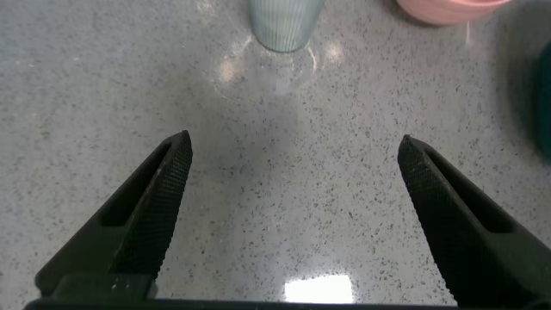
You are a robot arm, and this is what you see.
Q: Roughly how far is pixel (389, 224) from pixel (15, 80) in the actual scene? Use cm. Format: JSON
A: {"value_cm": 43.8}
Q: Distance from pixel (23, 21) to pixel (314, 53)? Use cm. Format: JSON
A: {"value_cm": 34.2}
Q: From the camera, how far is pixel (389, 224)? Use cm. Format: JSON
A: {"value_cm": 29.0}
Q: Determine whether pixel (182, 63) is positioned at a distance of less than 70 cm from the camera. Format: JSON
A: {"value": true}
Q: Distance of pixel (188, 238) from camera < 60 cm? Format: JSON
A: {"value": true}
Q: Need depth of pixel (314, 53) from the camera. Use cm. Format: JSON
A: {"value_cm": 32.4}
Q: How far back from the lens is pixel (487, 134)? Use cm. Format: JSON
A: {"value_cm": 31.1}
Q: Taking depth into account, what's the distance between pixel (182, 63) and pixel (188, 238)? Use cm. Format: JSON
A: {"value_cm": 19.3}
